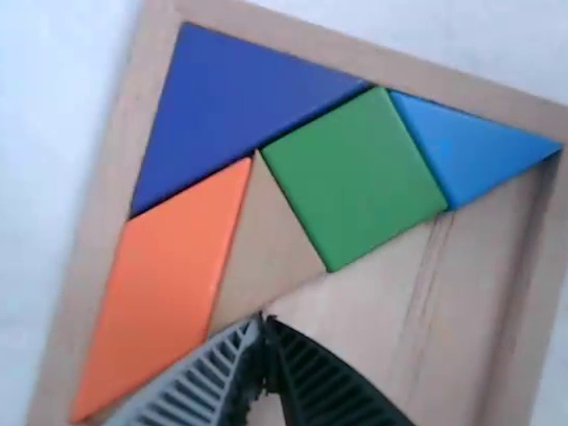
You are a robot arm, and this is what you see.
Is the green square more than 2.1 cm in width? Write 1 for yes and 0 for no. Answer: 1
Tell me how far into the scene the square wooden tray sits, measured from the camera. Answer: 13.1 cm
What's the depth to the dark blue triangle located at [229, 107]? Answer: 11.7 cm
